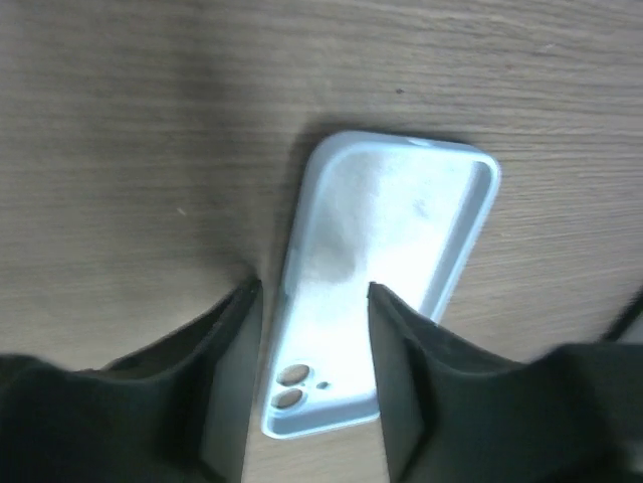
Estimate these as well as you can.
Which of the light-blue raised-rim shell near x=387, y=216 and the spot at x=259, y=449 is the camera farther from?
the spot at x=259, y=449

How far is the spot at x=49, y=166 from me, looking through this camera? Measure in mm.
approx. 106mm

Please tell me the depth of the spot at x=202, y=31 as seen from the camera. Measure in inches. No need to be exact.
approx. 4in

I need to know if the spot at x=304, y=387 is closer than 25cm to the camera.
yes

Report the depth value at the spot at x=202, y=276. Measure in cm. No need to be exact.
approx. 14cm

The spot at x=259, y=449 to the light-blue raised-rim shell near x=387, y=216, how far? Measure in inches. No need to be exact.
approx. 6in

